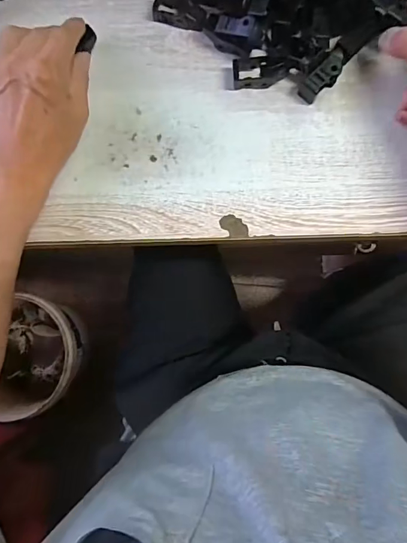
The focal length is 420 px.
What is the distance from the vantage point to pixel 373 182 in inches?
14.88

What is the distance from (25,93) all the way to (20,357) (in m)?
0.878

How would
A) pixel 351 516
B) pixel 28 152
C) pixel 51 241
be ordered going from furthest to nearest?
pixel 51 241 → pixel 28 152 → pixel 351 516

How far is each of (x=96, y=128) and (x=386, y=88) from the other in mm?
269

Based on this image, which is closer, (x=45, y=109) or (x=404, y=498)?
(x=404, y=498)

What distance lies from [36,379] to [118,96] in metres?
0.880

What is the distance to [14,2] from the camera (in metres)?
0.392

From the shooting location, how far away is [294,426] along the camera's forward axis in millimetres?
347

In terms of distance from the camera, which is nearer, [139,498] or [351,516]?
[351,516]

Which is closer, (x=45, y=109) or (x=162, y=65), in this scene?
(x=45, y=109)

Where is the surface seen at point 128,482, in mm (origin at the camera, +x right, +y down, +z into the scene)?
(-59, 166, 337)

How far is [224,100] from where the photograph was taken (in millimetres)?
384

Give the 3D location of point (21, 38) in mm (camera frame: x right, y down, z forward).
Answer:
(-152, -195, 333)

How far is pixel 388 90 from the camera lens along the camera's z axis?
0.381 metres

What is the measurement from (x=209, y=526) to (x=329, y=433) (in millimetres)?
126

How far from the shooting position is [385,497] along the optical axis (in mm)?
274

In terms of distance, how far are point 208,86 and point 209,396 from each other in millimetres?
298

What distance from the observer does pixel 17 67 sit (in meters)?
0.316

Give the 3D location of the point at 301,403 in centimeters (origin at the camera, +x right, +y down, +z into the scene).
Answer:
(8.6, 11.5, 37.8)

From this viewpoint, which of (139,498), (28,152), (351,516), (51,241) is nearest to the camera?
(351,516)

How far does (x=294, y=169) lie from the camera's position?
38.1 centimetres

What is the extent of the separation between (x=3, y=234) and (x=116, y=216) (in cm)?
9.7

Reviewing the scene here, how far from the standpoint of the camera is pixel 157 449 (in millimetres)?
375
